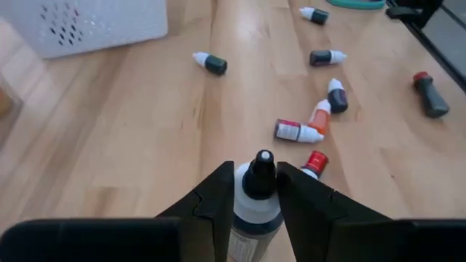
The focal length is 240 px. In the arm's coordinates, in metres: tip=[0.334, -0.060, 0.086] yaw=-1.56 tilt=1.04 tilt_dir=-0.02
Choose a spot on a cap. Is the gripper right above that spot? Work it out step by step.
Cap: at (260, 180)
Where the gripper would land: (256, 174)
Offset right in the picture ≈ 0.000 m
Offset up in the picture ≈ -0.009 m
Picture right, in the arm's axes = (cos(yaw), sin(yaw)) = (cos(-1.56), sin(-1.56)) = (0.011, -1.000)
Picture up, in the arm's axes = (-sin(yaw), cos(yaw)) = (1.000, 0.011)
Move = offset right × picture right + offset up × picture up = 0.000 × (0.011, -1.000) + (-0.009) × (1.000, 0.011) = (-0.009, 0.000) m
Goal = tip + move = (0.334, -0.060) + (-0.009, 0.000) = (0.325, -0.060) m
Length of the move = √((-0.009)² + 0.000²) = 0.009 m
Lined up (within 0.02 m)? 0.009 < 0.02, so yes
